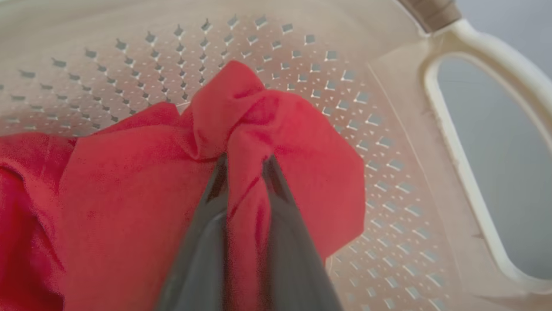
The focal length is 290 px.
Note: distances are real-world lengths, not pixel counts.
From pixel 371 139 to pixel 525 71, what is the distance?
0.083 meters

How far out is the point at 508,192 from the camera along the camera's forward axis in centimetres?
30.9

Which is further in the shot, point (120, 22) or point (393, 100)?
point (393, 100)

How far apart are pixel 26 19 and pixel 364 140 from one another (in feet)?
0.565

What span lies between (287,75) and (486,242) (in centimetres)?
13.6

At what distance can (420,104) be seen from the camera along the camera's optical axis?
0.139 meters

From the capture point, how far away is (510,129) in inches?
12.16

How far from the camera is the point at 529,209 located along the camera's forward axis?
31.6 cm

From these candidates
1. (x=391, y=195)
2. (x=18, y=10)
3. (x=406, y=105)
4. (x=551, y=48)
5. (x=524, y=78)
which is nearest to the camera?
(x=18, y=10)

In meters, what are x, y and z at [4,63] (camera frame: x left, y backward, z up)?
(0.102, -0.098, 0.035)

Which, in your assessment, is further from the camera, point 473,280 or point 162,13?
point 473,280

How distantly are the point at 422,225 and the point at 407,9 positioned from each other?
11.6cm

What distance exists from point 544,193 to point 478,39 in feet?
1.015

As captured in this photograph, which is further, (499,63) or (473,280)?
(473,280)

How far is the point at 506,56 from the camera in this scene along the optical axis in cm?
10.6

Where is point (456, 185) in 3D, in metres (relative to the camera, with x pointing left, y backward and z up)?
(-0.085, -0.143, -0.014)

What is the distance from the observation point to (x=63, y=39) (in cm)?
10.1

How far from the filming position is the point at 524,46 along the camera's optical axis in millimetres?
318

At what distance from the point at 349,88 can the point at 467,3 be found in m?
0.236

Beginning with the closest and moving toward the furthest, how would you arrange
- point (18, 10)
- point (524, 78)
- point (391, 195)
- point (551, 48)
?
point (18, 10) → point (524, 78) → point (391, 195) → point (551, 48)

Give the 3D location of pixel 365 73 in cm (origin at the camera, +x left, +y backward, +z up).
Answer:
(-4.6, -15.2, 4.2)

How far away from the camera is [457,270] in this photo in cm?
15.6

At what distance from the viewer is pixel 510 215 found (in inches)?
12.17
